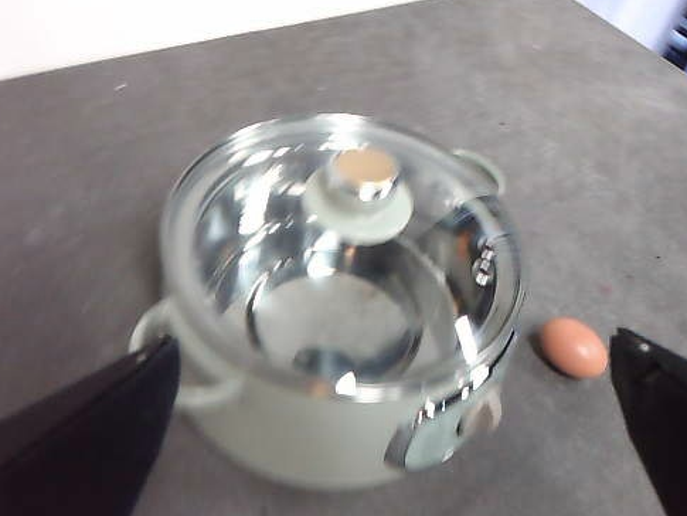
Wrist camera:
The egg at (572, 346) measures fifty-eight millimetres across.
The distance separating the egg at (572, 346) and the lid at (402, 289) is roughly one hundred forty-eight millimetres.
